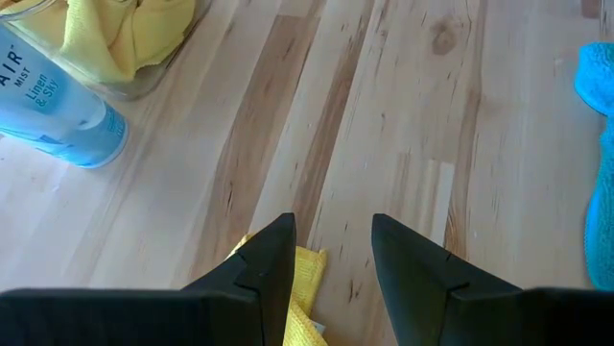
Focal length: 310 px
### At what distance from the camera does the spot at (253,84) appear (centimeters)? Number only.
27.0

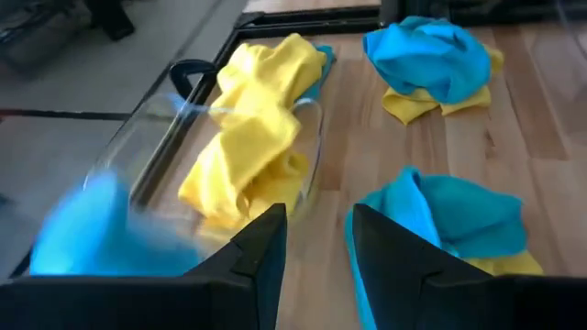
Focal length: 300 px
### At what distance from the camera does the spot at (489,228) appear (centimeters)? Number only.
26.9

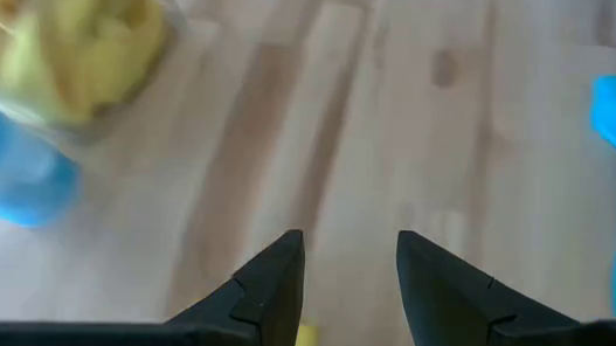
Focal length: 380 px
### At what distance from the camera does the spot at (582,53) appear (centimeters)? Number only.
26.5

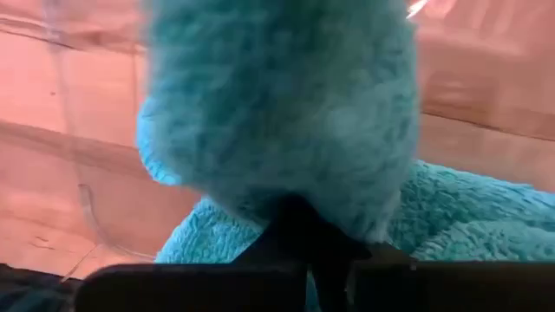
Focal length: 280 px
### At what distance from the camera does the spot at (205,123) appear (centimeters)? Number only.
9.2

